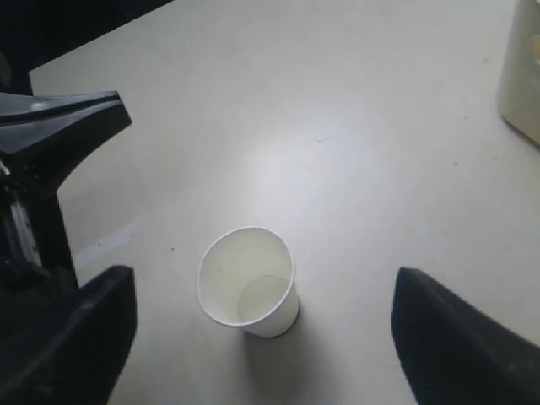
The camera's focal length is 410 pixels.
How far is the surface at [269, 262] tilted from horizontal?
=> ~88 degrees
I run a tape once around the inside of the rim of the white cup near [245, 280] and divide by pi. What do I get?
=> ~68 millimeters
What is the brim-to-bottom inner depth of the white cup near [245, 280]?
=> ~80 millimeters
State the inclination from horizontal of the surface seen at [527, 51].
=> ~86 degrees
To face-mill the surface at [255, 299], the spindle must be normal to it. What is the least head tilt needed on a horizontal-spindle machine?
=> ~88 degrees
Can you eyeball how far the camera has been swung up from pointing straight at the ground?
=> ~33 degrees
